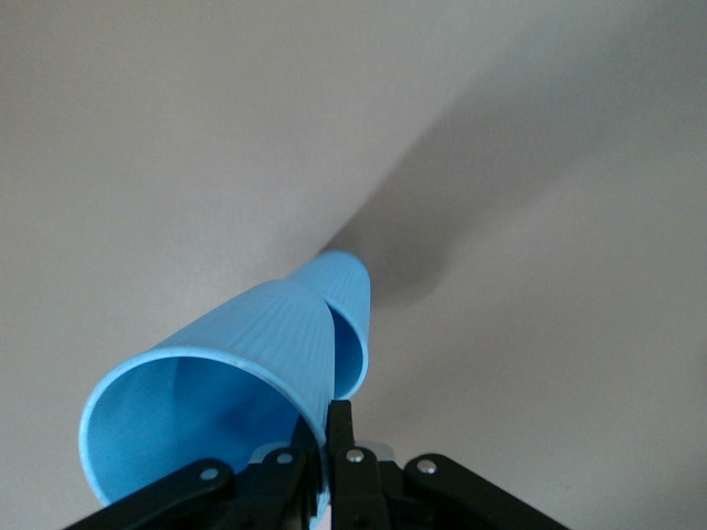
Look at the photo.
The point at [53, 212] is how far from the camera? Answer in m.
0.382
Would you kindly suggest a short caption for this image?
Two blue cups and a black gripper
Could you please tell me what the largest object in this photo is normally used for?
Holding drinks
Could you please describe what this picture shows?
A black gripper is at the rim of a light blue ribbed cup, with a second blue cup just behind it against a plain grey surface that has a soft shadow.
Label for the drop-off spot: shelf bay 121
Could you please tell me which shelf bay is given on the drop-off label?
The drop-off label gives shelf bay 121.
